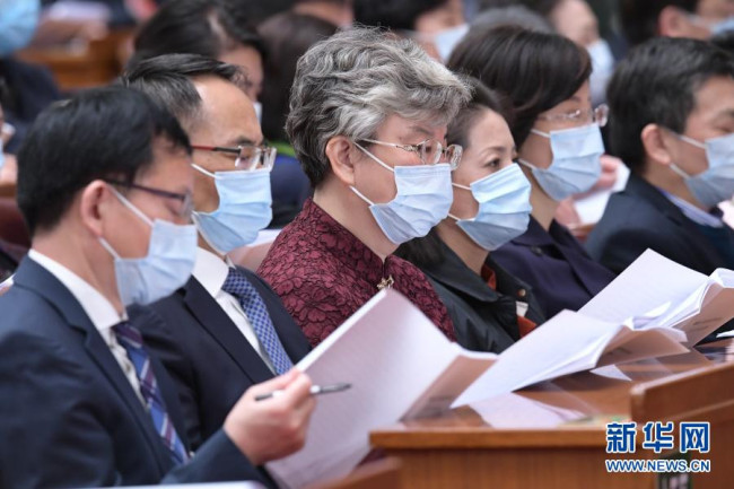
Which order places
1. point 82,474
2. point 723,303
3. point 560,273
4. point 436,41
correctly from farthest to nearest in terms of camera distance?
point 436,41, point 560,273, point 723,303, point 82,474

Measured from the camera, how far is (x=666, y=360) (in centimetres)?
575

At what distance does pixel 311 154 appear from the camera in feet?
20.2

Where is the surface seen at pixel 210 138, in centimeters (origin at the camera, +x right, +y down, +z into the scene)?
(-34, -23, 568)

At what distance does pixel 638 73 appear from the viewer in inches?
344

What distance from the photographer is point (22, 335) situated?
4102 mm

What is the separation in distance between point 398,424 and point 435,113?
5.71 feet

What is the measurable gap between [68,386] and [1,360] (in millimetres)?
112

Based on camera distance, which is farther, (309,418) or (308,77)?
(308,77)

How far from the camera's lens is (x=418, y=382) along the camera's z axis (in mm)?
4426

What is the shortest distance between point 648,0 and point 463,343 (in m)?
7.12

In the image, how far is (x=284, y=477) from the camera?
4477mm

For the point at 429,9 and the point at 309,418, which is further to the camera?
the point at 429,9

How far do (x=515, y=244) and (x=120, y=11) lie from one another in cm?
824

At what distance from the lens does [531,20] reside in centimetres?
1137

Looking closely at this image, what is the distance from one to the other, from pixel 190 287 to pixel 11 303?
37.6 inches

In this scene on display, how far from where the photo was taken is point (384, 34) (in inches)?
255

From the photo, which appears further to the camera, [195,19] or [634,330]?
[195,19]

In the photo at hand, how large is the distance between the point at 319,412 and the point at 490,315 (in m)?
2.57

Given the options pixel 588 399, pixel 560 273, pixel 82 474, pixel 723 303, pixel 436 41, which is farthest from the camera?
pixel 436 41

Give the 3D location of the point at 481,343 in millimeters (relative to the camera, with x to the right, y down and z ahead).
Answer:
(292, 253, 6609)

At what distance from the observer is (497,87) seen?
8.01 m

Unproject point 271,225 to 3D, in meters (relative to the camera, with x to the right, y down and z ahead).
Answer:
(-0.31, -0.06, 8.31)
